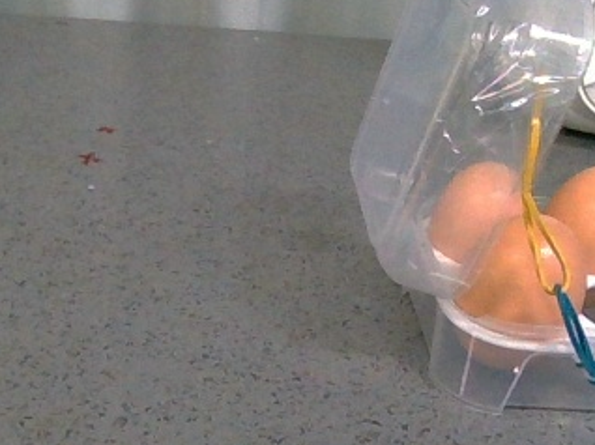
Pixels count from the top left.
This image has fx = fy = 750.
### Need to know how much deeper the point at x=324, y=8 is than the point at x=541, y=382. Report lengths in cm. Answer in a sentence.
How much farther the point at x=324, y=8 is than the point at x=541, y=382 from the camera: 49.2 centimeters.

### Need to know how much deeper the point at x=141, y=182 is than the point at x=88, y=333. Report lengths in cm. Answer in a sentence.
How much farther the point at x=141, y=182 is than the point at x=88, y=333 from the camera: 13.0 centimeters.

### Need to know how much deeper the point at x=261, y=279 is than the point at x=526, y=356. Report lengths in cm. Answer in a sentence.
How much farther the point at x=261, y=279 is than the point at x=526, y=356 from the camera: 7.9 centimeters.

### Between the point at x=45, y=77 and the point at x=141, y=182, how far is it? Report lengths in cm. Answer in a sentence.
The real-world distance between the point at x=141, y=182 and the point at x=45, y=77 is approximately 20.9 centimeters.

